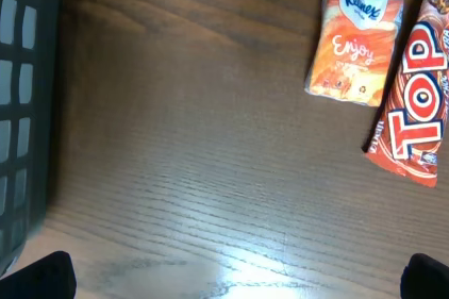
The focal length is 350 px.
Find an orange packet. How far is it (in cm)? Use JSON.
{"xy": [362, 10], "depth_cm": 22.4}
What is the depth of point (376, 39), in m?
0.23
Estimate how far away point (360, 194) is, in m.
0.27
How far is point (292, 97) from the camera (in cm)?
26.7
